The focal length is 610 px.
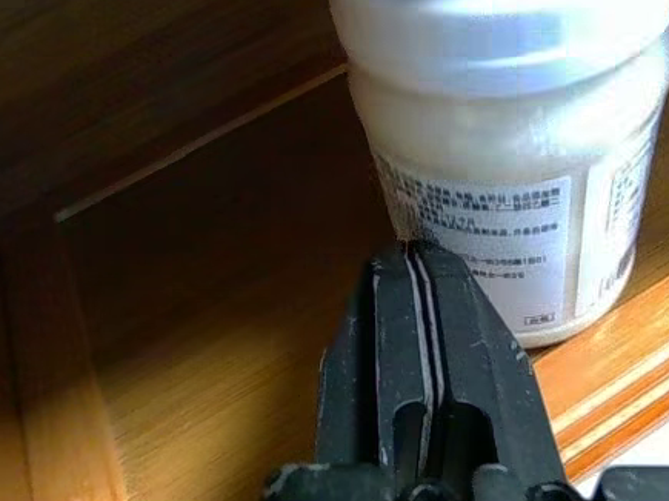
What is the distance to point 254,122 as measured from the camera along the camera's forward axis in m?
0.222

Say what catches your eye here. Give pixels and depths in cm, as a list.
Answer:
- bottle (523, 76): 8.0 cm

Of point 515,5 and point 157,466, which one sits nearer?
point 515,5

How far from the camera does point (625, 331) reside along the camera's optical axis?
137 mm

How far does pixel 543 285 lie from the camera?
4.69 inches

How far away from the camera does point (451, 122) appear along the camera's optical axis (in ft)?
0.293

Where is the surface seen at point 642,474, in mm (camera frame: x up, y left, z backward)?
(-23, -32, -61)

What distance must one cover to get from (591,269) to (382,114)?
5.7 cm

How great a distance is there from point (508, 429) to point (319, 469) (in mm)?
22

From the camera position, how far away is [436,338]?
7.9 centimetres

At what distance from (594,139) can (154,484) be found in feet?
0.413

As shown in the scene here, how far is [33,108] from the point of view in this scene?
198mm

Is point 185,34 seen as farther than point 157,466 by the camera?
Yes

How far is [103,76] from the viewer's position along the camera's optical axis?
7.91 inches

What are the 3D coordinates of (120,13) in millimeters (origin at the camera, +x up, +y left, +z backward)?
(74, 66, -189)

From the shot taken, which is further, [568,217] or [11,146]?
[11,146]

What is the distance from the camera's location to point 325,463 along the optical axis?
67 millimetres

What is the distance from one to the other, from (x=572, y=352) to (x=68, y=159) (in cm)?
17.5
